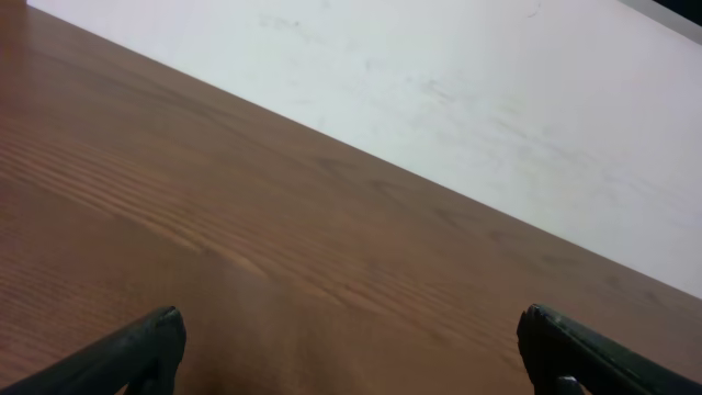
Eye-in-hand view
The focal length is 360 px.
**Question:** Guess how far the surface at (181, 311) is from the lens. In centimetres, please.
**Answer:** Roughly 26.0 cm from the viewpoint.

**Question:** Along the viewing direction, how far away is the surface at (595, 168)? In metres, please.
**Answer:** Approximately 0.588 m.

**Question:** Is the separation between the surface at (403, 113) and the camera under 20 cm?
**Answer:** no

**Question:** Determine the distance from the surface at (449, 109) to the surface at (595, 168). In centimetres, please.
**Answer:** Just about 26.9 cm.

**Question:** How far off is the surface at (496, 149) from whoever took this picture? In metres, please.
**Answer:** 0.587 m.

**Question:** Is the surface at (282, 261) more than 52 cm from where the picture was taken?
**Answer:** no

